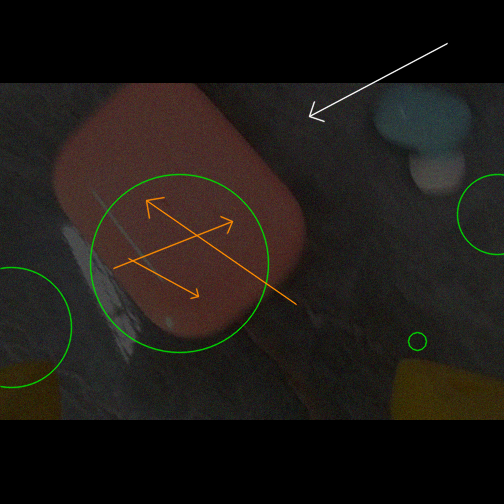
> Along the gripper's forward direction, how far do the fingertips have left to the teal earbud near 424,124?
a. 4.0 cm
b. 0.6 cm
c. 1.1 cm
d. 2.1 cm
a
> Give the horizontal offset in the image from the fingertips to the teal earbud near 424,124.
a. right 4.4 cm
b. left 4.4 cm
a
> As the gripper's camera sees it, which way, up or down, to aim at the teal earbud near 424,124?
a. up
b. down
a
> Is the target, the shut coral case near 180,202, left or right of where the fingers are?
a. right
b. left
b
